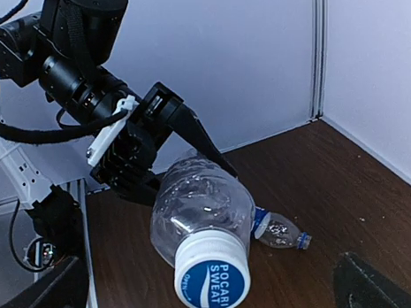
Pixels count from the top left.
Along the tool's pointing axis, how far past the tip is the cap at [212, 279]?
9 mm
